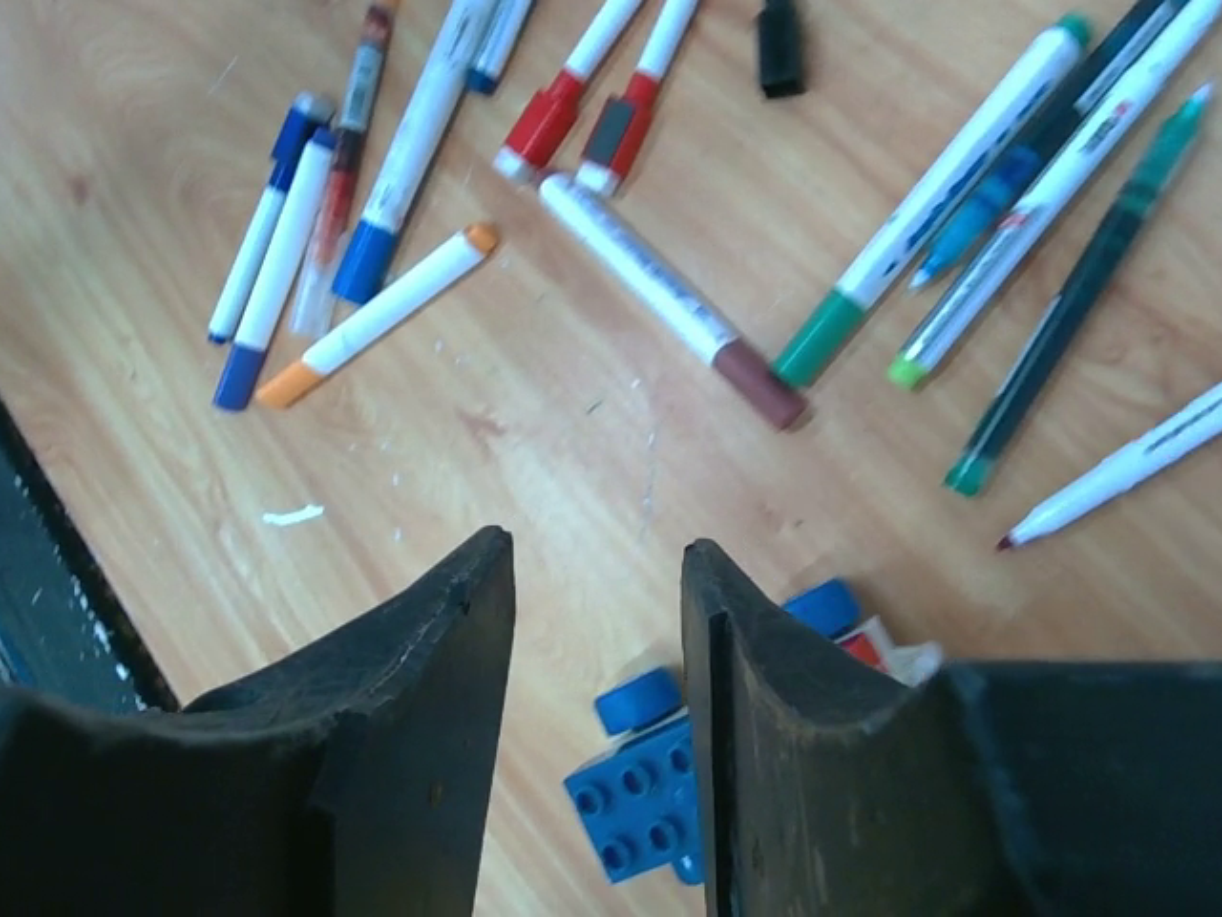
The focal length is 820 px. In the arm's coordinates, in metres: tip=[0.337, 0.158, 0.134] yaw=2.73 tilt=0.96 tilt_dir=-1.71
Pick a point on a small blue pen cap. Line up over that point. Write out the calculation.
Small blue pen cap: pixel (312, 106)
Where the gripper would land: (751, 521)
Offset right in the picture: about -0.171 m
Offset up in the picture: about 0.162 m
Picture right, in the arm's axes = (cos(yaw), sin(yaw)) = (cos(2.73), sin(2.73)) = (-0.916, 0.400)
Picture up, in the arm's axes = (-sin(yaw), cos(yaw)) = (-0.400, -0.916)
Move = offset right * picture right + offset up * picture up = -0.171 * (-0.916, 0.400) + 0.162 * (-0.400, -0.916) = (0.092, -0.217) m
Target = tip + move = (0.337, 0.158) + (0.092, -0.217) = (0.429, -0.059) m
Distance to move = sqrt(0.092^2 + (-0.217)^2) = 0.236 m
Lined up before moving (within 0.02 m)? 0.236 >= 0.02, so no
